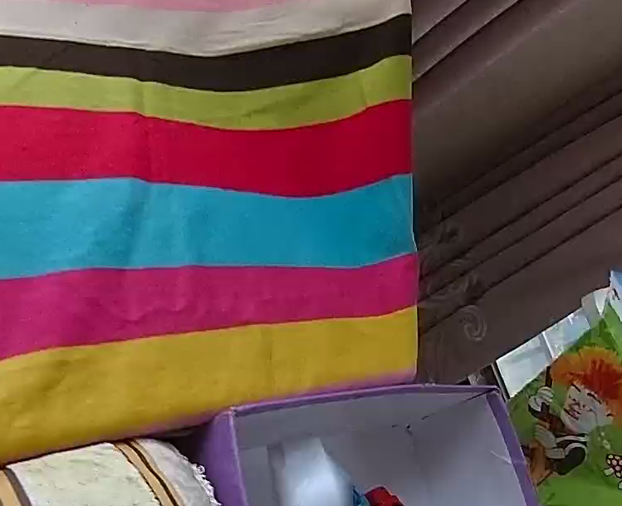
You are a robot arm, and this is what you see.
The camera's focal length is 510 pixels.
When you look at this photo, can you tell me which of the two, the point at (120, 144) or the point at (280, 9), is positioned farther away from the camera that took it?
point at (280, 9)

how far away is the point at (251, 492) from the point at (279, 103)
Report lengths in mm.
315

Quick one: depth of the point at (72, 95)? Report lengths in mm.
314

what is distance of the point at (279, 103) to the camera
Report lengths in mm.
428

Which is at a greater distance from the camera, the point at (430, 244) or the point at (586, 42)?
point at (430, 244)

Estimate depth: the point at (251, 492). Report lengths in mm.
346

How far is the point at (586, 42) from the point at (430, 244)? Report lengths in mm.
512

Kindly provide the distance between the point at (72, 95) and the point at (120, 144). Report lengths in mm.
55

